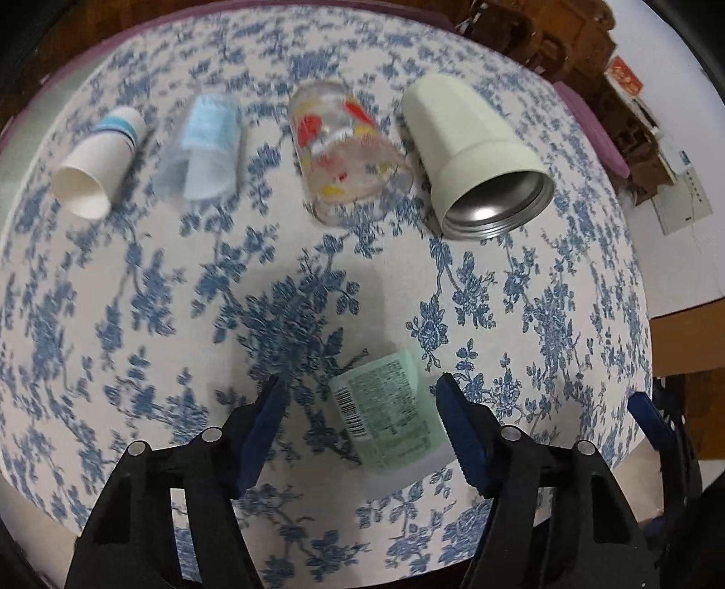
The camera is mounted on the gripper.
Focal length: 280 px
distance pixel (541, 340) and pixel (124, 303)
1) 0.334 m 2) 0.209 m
1
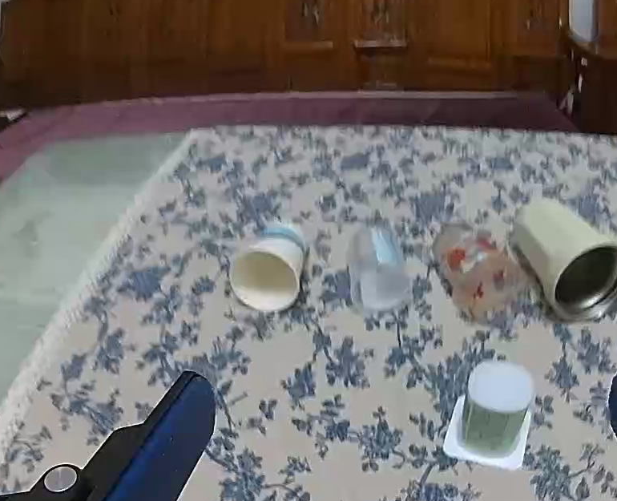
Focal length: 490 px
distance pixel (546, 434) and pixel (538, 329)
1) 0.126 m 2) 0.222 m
1
